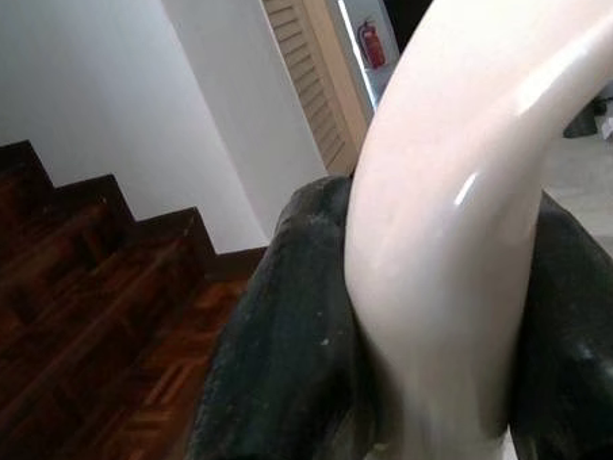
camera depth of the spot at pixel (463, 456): 0.071 metres
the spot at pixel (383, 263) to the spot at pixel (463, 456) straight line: 0.032 metres
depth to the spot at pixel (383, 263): 0.057 metres
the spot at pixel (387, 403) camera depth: 0.064 metres
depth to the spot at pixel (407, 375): 0.061 metres
